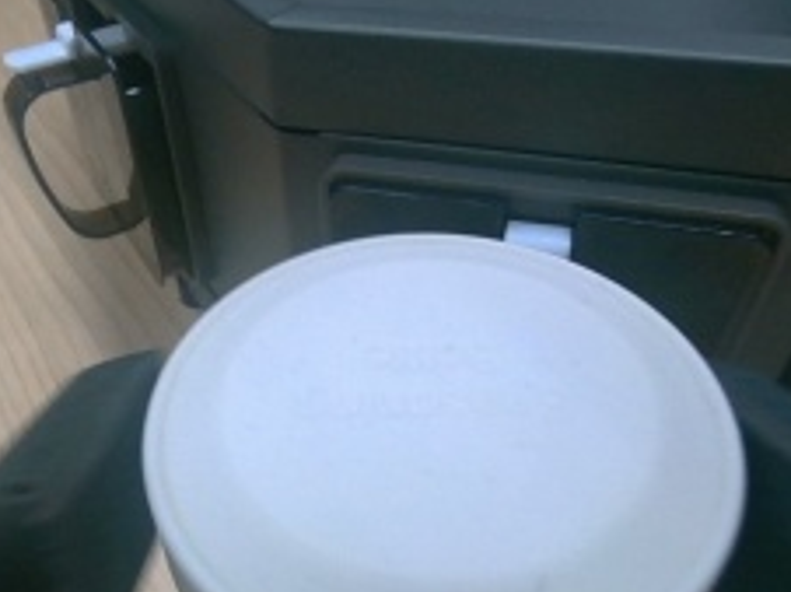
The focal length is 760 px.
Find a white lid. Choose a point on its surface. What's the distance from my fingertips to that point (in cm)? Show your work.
Where the fingertips would meet: at (400, 409), depth ~ 11.2 cm
White lid: at (449, 464), depth ~ 7.7 cm
Forward = object depth - fingertip depth = 7.7 - 11.2 = -3.5 cm
Right of the fingertips ~ 0.2 cm
Down from the fingertips ~ 0.3 cm
Distance = sqrt(forward**2 + right**2 + down**2) = sqrt((-3.5)**2 + 0.2**2 + 0.3**2) = 3.5 cm
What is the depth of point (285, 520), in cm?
7.3
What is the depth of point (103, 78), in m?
0.25
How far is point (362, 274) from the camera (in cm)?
9.7
